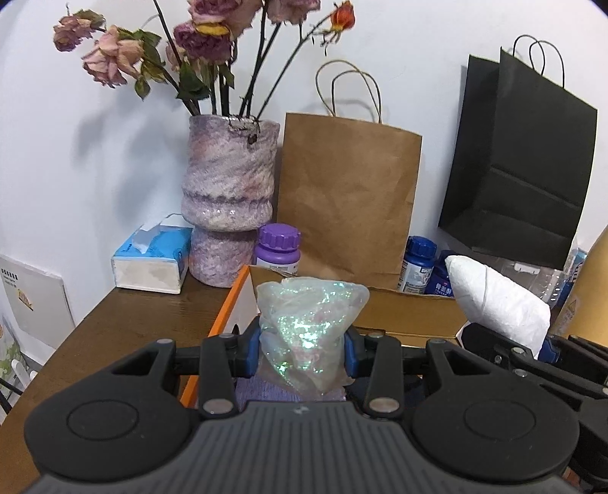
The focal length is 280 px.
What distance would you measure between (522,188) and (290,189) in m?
0.361

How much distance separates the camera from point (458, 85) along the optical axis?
37.0 centimetres

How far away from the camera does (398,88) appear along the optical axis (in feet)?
1.261

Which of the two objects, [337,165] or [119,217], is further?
[119,217]

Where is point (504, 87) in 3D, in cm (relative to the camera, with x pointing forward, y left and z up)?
(28.1, -29.6, 24.3)

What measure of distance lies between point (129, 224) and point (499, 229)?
658mm

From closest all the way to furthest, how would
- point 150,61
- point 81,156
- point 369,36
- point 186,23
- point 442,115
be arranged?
point 186,23, point 150,61, point 369,36, point 442,115, point 81,156

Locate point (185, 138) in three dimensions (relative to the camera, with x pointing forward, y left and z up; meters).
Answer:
(0.427, 0.200, 0.196)

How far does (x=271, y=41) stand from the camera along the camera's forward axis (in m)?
0.243

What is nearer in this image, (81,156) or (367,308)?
(367,308)

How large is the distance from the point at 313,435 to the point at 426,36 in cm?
53.6

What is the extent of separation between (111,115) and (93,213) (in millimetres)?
210

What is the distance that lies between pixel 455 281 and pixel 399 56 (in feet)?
1.305

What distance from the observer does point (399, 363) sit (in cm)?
7.9

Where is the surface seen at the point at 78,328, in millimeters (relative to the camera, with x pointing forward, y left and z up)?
(256, 271, -91)

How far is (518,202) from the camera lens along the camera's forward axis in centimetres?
33.5

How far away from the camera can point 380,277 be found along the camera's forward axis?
0.423 meters

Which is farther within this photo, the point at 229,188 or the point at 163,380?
the point at 229,188

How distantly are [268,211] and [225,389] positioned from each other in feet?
1.120

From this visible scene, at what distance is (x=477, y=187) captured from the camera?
1.150 feet

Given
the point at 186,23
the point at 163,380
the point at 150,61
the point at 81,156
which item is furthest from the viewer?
the point at 81,156

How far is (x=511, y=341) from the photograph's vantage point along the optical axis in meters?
0.121

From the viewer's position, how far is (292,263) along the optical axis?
373mm
